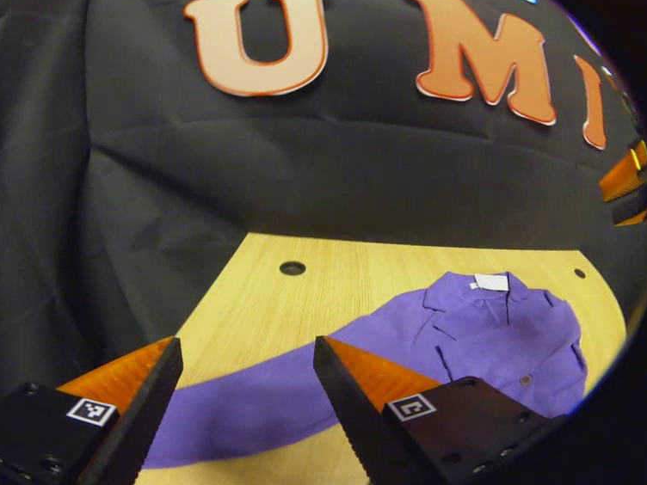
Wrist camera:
The photo places the spot at 138,315 at a depth of 75.6 centimeters.
In camera coordinates, the spot at 368,189 has a depth of 64.3 centimeters.
The direct distance between the spot at 138,315 and the spot at 395,395 works out to 95.2 centimeters.
